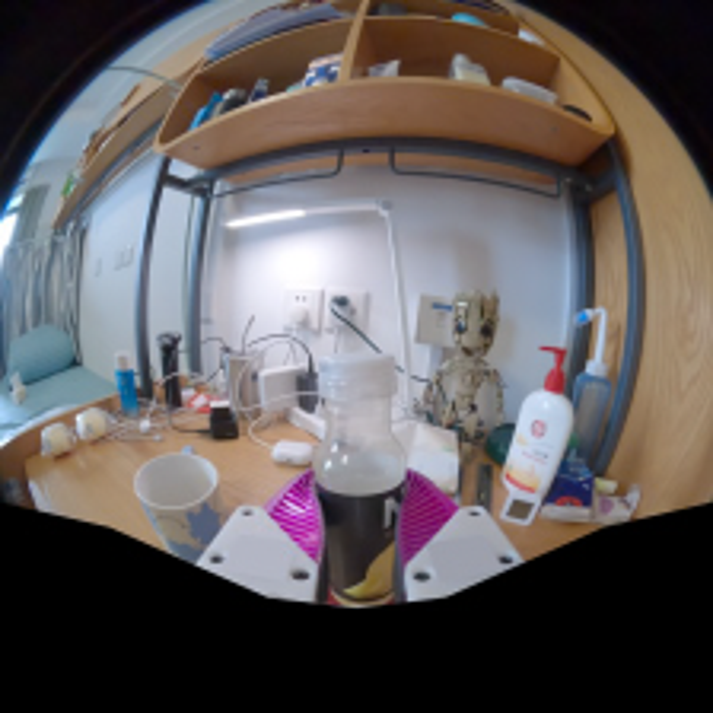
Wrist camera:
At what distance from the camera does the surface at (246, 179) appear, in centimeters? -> Looks like 51.8 centimeters.
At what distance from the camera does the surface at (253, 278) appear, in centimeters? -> Looks like 58.4 centimeters.
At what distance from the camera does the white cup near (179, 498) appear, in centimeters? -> Looks like 20.3 centimeters.
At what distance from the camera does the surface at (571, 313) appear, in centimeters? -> Looks like 42.5 centimeters.
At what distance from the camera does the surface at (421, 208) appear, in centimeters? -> Looks like 47.6 centimeters.
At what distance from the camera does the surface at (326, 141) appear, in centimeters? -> Looks like 37.3 centimeters.
